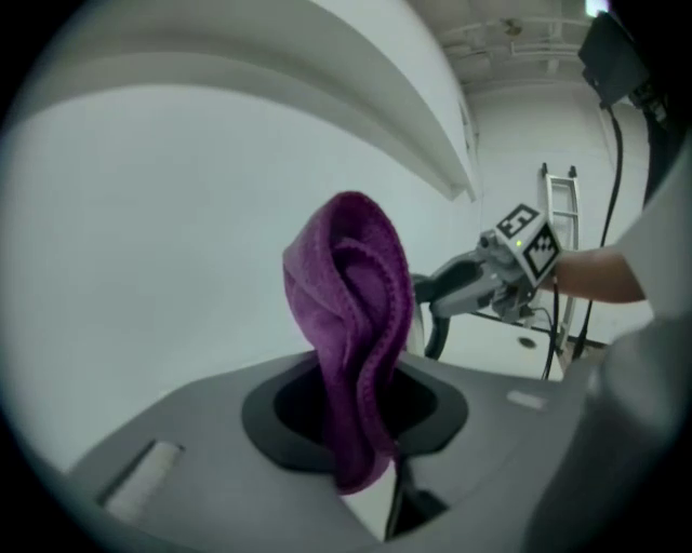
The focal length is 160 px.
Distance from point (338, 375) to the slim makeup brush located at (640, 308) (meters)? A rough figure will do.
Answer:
no slim makeup brush visible
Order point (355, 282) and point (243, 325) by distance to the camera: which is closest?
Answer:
point (355, 282)
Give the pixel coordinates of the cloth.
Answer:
(351, 323)
